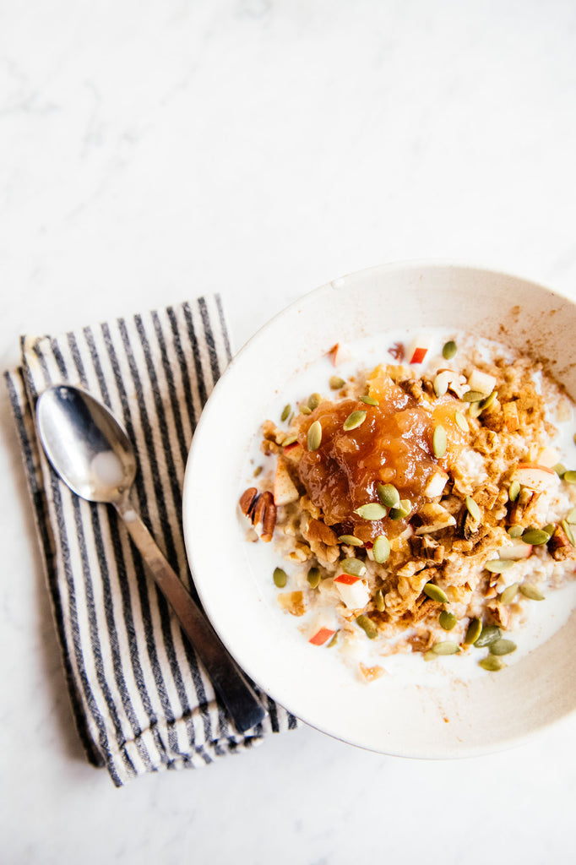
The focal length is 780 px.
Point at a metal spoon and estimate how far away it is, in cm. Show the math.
Pixel: (111, 483)
Edges: (49, 388), (254, 722)
Apparent span = √((254 − 49)² + (722 − 388)²) = 392 px
Physical span ≈ 18.2 cm
Depth = focal length × physical span ÷ apparent span = 780 × 18.2 ÷ 392 = 36.2 cm
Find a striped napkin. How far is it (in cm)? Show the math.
Pixel: (100, 552)
Edges: (116, 320), (141, 773)
Apparent span = √((141 − 116)² + (773 − 320)²) = 454 px
Physical span ≈ 21.1 cm
Depth = focal length × physical span ÷ apparent span = 780 × 21.1 ÷ 454 = 36.3 cm
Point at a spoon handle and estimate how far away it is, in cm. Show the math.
Pixel: (197, 628)
Edges: (119, 502), (254, 723)
Apparent span = √((254 − 119)² + (723 − 502)²) = 259 px
Physical span ≈ 11.7 cm
Depth = focal length × physical span ÷ apparent span = 780 × 11.7 ÷ 259 = 35.2 cm
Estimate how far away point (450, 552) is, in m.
0.330
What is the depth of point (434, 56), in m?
0.397
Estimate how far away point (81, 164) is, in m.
0.387
